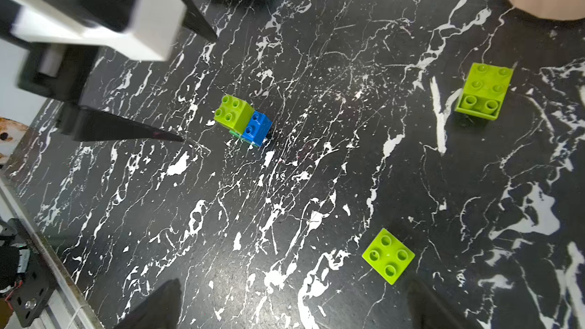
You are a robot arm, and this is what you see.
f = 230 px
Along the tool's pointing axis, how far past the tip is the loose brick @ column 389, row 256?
83 mm forward.
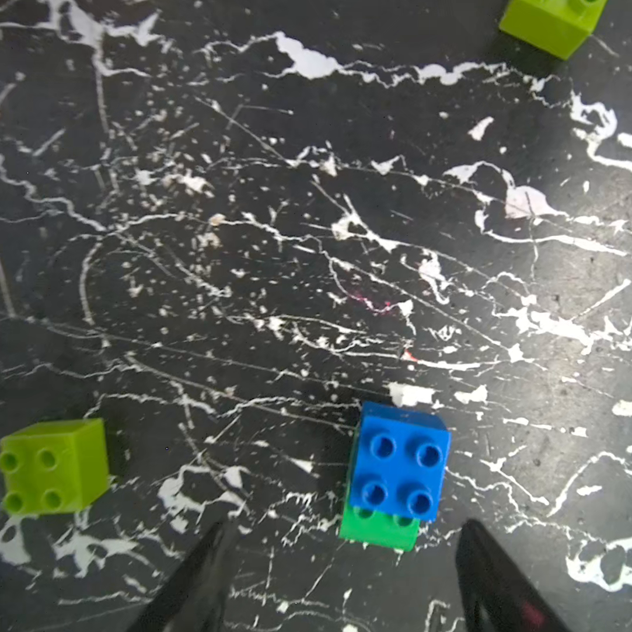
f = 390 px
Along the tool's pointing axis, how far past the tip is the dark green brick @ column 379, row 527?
45 mm forward.
